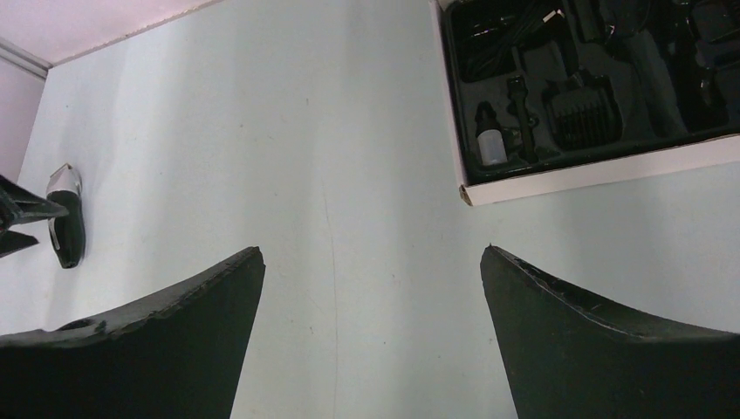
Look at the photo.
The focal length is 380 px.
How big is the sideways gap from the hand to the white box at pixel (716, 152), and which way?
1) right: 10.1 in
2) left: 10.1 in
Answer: 1
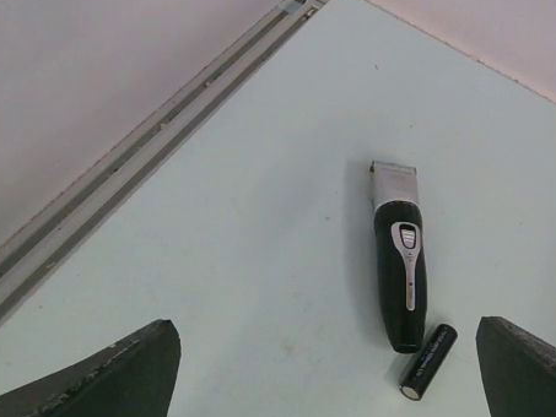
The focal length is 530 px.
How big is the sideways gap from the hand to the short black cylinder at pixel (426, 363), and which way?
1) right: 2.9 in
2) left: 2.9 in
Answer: 1
